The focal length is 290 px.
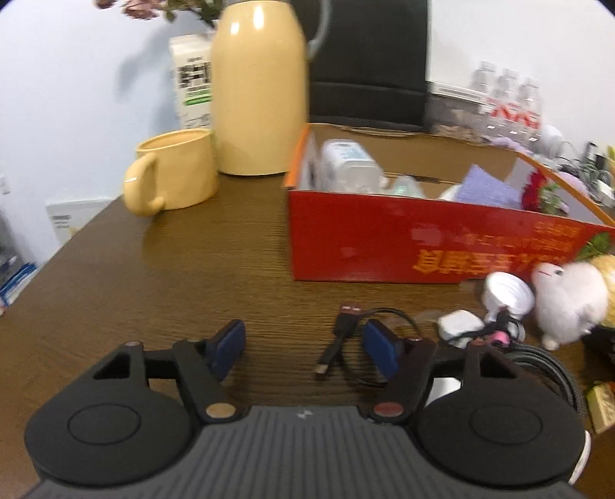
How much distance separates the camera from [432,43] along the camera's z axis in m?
0.432

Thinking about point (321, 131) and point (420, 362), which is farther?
point (321, 131)

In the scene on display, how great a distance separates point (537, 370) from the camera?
0.415 ft

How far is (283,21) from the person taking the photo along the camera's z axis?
27.8 centimetres

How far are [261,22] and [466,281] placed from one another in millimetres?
369

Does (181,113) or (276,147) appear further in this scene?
(181,113)

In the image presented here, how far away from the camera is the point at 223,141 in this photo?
0.362 m

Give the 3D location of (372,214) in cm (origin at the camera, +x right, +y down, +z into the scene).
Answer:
(4.0, -2.5, 16.8)

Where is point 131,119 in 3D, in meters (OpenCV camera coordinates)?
(-0.456, -0.358, 0.588)

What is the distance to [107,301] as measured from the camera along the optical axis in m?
0.187

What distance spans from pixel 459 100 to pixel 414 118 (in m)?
0.091

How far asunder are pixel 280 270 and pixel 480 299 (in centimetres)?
15.7

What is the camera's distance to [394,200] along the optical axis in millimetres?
161

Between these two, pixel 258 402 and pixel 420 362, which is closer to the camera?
pixel 420 362

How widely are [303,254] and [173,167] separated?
0.630 feet

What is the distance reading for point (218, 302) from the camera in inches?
7.55

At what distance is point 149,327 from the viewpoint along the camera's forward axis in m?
0.170
